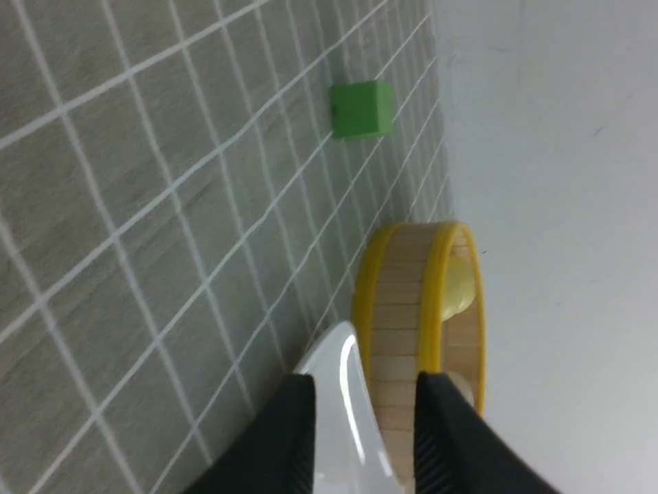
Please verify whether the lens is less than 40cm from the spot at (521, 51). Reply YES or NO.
NO
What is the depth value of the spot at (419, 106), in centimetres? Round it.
68cm
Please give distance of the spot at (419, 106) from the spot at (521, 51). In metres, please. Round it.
0.14m
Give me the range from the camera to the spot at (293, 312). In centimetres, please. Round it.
38cm
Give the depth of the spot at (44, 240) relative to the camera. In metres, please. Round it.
0.20m
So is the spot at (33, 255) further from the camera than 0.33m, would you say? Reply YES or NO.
NO
